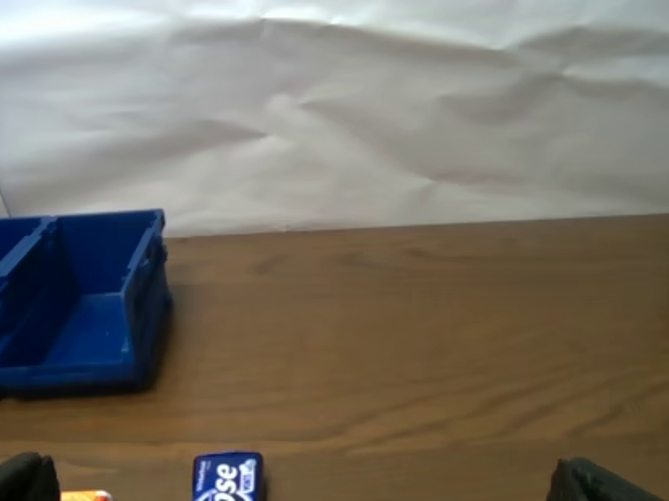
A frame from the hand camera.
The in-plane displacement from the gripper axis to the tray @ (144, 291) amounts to 0.13m left and 0.11m down.
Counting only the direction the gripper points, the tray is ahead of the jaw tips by 0.27m.
